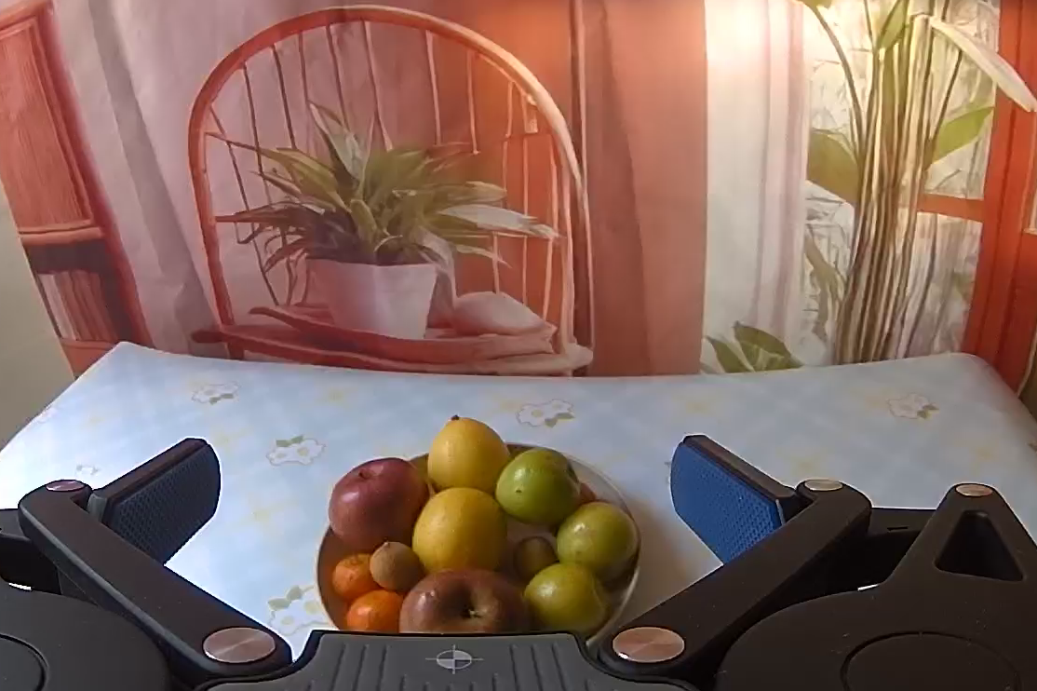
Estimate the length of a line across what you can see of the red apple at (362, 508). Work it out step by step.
Physical span ≈ 6.4 cm
Endpoints: (328, 520), (427, 488)
Span in pixels = √((427 - 328)² + (520 - 488)²) = 104 px
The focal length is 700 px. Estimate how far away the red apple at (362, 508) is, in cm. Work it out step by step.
Distance = focal length · physical span / span in pixels = 700 · 6.4 / 104 = 43.1 cm
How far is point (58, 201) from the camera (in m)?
0.762
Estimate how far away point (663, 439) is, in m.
0.497
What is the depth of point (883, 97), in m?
0.494
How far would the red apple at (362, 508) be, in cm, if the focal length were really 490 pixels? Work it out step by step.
Distance = focal length · physical span / span in pixels = 490 · 6.4 / 104 = 30.2 cm
